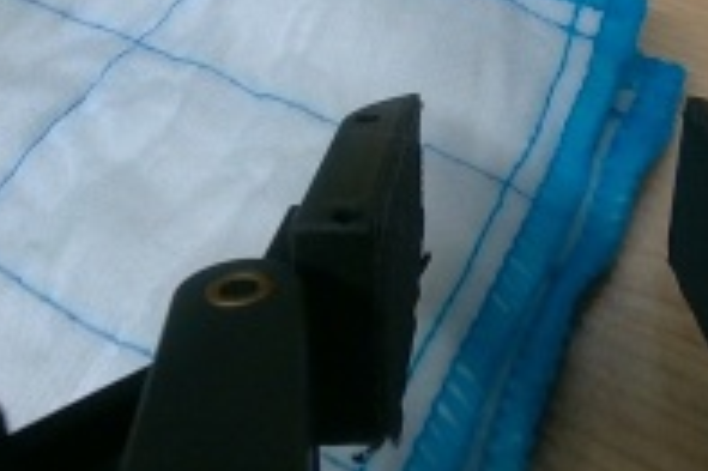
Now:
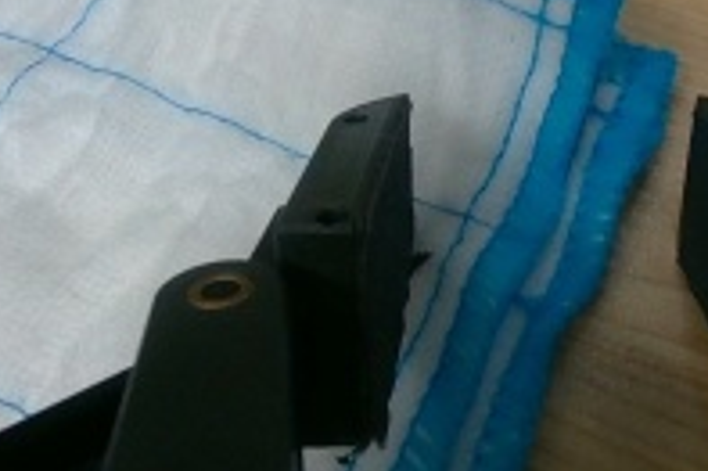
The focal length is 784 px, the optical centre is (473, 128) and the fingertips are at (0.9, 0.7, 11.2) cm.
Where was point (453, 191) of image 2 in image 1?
[493, 162]
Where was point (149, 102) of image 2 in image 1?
[225, 88]
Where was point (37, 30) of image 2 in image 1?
[126, 23]
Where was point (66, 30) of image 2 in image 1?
[152, 24]
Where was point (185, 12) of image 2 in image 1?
[259, 12]
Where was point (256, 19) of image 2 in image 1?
[322, 20]
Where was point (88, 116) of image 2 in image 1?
[172, 98]
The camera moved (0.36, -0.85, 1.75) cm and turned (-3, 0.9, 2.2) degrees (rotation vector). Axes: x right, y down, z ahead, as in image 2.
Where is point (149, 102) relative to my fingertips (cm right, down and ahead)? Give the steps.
Match in image 1: (225, 88)
Lens distortion: small
Without the rotation = (225, 88) rotated by (3, -0.9, -2.2) degrees = (208, 56)
Parallax in x = 208 - 149 = 59 px
Pixels from centre = 208 - 473 = -265 px
Depth = (focal length · move right - pixels from centre · move ahead) / parallax = (784 · 0.36 - (-265) · 1.75) / 59 = (282.24 - (-463.75)) / 59 = 745.99 / 59 = 12.6 cm
Right of the camera = (x - centre x) · depth / focal length = (149 - 473) · 12.6 / 784 = -5.2 cm
Down from the camera = (y - centre y) · depth / focal length = (102 - 128) · 12.6 / 784 = -0.4 cm
From the fingertips = (right, down, depth) - fingertips = (-5.2, -0.4, 12.6) - (0.9, 0.7, 11.2) = (-6.1, -1.1, 1.4) cm
If I closed now, would that point be between the fingertips? no
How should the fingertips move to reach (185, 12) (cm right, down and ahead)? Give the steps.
Match in image 1: (259, 12)
Lens distortion: small
Without the rotation = (259, 12) rotated by (3, -0.9, -2.2) degrees = (239, -22)
Parallax in x = 239 - 185 = 54 px
Pixels from centre = 239 - 473 = -234 px
Depth = (focal length · move right - pixels from centre · move ahead) / parallax = (784 · 0.36 - (-234) · 1.75) / 54 = (282.24 - (-409.5)) / 54 = 691.74 / 54 = 12.8 cm
Right of the camera = (x - centre x) · depth / focal length = (185 - 473) · 12.8 / 784 = -4.7 cm
Down from the camera = (y - centre y) · depth / focal length = (12 - 128) · 12.8 / 784 = -1.9 cm
From the fingertips = (right, down, depth) - fingertips = (-4.7, -1.9, 12.8) - (0.9, 0.7, 11.2) = (-5.6, -2.6, 1.6) cm
If I closed now, would that point be between the fingertips? no
